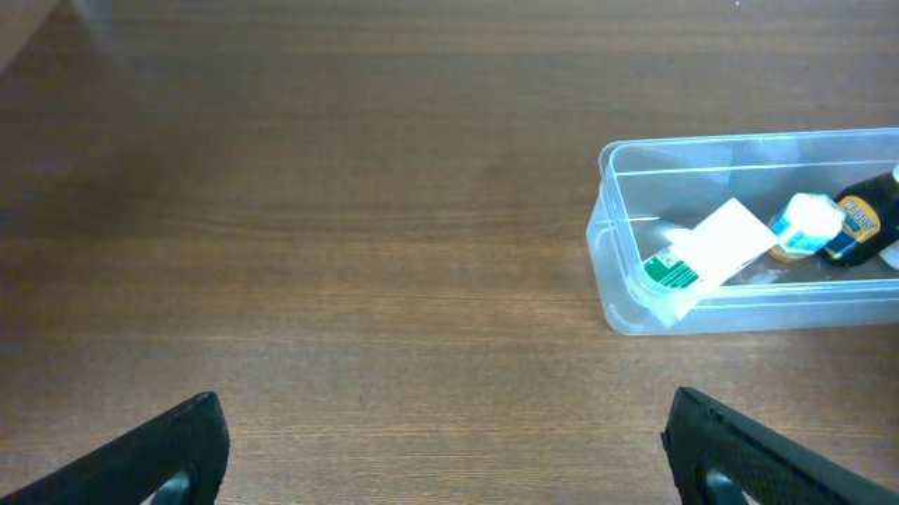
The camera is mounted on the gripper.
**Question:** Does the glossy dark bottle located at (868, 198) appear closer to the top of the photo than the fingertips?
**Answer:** Yes

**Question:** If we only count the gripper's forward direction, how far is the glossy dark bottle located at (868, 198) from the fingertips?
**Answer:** 27.0 cm

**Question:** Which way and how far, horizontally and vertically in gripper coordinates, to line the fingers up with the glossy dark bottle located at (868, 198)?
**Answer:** Right: 32.9 cm, down: 4.5 cm

